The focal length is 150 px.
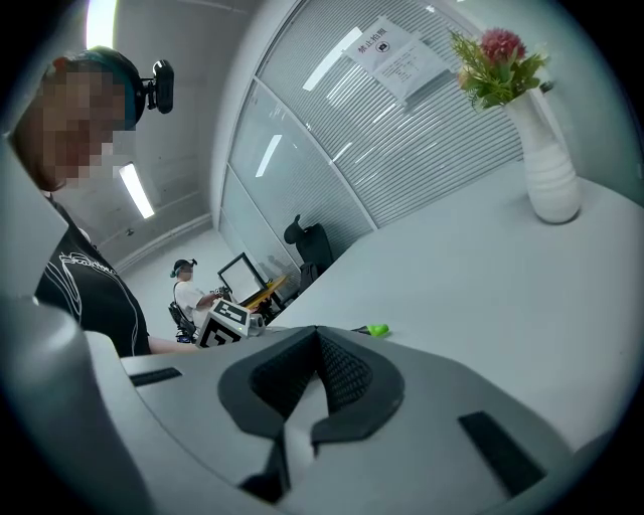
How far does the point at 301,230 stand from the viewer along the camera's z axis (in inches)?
45.43

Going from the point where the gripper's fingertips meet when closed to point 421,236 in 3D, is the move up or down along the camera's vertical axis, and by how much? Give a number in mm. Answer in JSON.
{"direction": "up", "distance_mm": 111}

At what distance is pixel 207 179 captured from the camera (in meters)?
2.284

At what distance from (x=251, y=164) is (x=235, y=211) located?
0.996 metres

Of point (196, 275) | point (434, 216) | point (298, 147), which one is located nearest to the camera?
point (434, 216)

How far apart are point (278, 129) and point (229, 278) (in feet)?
4.942

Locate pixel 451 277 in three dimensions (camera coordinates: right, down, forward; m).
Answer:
(0.236, 0.041, 0.226)

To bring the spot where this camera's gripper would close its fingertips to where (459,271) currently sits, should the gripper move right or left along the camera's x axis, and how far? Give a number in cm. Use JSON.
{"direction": "right", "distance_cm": 25.9}

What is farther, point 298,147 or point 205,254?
point 205,254

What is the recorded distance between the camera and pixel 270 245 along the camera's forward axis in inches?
78.59

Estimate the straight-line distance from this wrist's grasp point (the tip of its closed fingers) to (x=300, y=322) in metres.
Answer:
0.407

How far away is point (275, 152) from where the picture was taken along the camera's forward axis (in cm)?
115.0

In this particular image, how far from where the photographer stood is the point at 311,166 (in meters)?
1.031

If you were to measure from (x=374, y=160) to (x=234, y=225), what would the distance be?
8.137 feet

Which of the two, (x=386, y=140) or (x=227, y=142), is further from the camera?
(x=227, y=142)

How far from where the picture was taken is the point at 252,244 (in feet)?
7.753

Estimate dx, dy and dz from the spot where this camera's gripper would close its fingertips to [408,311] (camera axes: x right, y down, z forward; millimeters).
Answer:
(160, 47, 131)

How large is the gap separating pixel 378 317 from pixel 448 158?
2.661 ft

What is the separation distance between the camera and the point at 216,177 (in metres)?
2.000

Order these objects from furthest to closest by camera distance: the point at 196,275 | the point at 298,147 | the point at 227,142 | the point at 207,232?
the point at 207,232
the point at 196,275
the point at 227,142
the point at 298,147

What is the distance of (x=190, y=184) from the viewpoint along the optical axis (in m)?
2.642

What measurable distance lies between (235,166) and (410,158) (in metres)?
1.887

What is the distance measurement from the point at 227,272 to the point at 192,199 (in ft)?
9.680

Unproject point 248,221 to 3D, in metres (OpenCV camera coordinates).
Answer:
(-1.061, -0.474, 2.058)

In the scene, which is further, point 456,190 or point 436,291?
point 456,190

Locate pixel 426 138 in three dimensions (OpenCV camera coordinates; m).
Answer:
(0.511, -0.567, 0.546)

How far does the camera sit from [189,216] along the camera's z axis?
3.005 m
